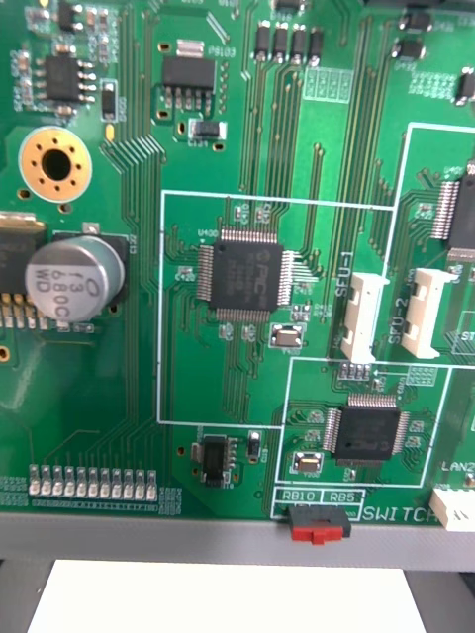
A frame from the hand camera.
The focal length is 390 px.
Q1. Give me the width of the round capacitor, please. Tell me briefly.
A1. For the round capacitor, the width is 13 millimeters.

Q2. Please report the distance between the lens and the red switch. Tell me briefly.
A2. The z-distance from the camera to the red switch is 65 millimeters.

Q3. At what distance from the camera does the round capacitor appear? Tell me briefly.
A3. In this image, the depth of the round capacitor is roughly 47 millimeters.

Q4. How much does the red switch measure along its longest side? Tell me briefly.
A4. A ruler laid along the red switch would read about 10 millimeters.

